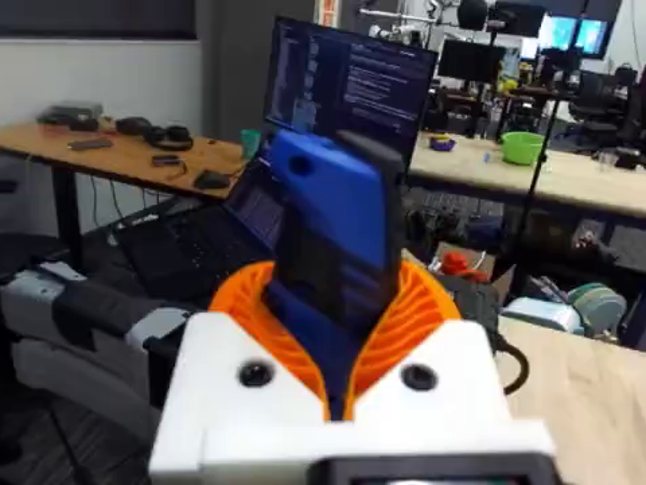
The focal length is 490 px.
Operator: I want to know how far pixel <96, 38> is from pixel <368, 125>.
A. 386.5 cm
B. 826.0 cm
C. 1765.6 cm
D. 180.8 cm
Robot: D
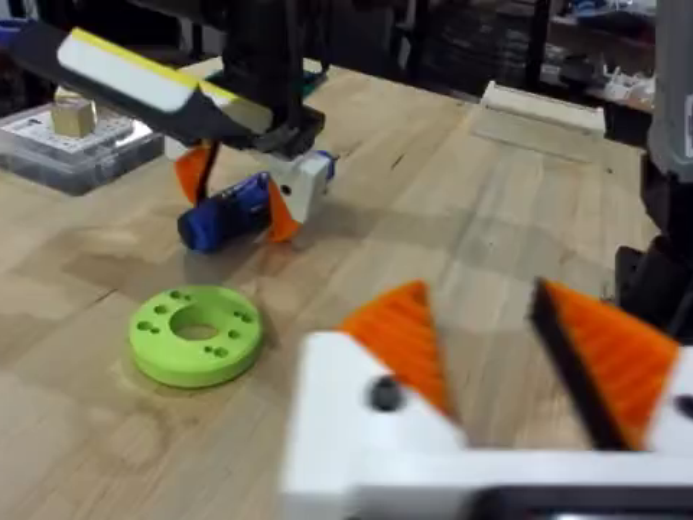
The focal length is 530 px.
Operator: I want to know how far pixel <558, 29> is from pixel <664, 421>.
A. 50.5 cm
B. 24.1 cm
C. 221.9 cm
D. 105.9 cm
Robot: C
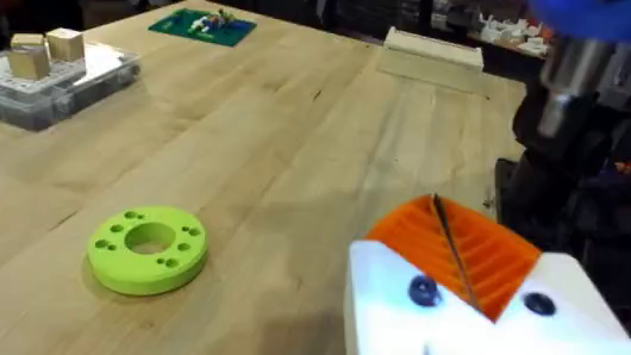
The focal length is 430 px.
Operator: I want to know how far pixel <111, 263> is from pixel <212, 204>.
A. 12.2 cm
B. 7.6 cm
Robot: A
